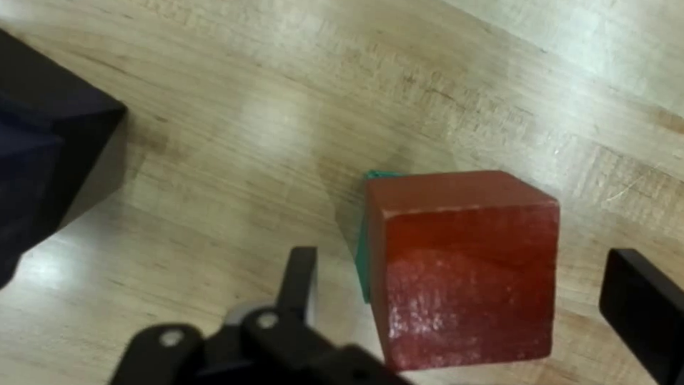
[INFO] direct distance pixel (80, 64)–the orange block at (468, 288) (meters): 0.18
[INFO] farther from camera (the orange block at (468, 288) vs pixel (166, 378)): orange block at (468, 288)
[INFO] pixel (278, 38) depth value (meters): 0.23
[INFO] pixel (80, 64) to pixel (446, 356) depth separation (meters): 0.07
[INFO] pixel (20, 220) camera distance (meters): 0.16
